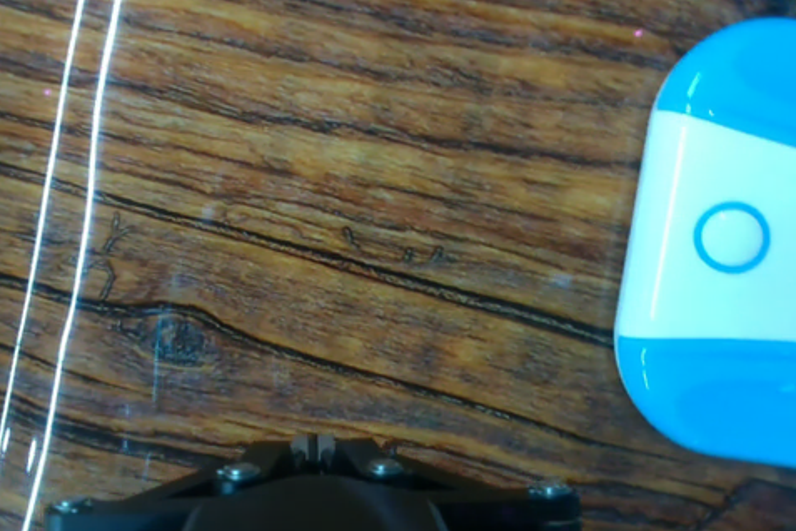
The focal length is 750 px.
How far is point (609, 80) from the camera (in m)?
0.31
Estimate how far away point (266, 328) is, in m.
0.31
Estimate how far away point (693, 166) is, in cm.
28.4
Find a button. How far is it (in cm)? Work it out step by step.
Pixel: (731, 232)
Opposite edges: (731, 202), (731, 273)
Apparent size = 273 − 202 = 71 px
True size ≈ 2.6 cm
Distance = focal length × true size / apparent size = 750 × 2.6 / 71 = 27.5 cm
